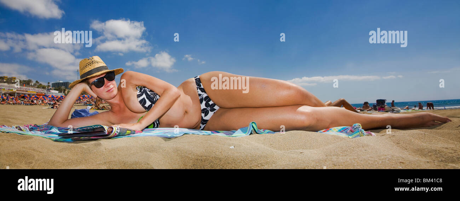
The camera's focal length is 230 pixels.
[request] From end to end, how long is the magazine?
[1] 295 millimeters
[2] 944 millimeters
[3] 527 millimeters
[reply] [1]
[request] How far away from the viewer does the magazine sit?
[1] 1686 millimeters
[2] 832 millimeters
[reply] [2]
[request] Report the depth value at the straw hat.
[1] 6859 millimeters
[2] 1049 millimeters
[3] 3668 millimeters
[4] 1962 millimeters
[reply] [2]
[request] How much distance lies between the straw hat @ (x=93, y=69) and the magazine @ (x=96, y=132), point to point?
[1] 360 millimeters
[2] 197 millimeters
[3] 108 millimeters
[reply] [1]
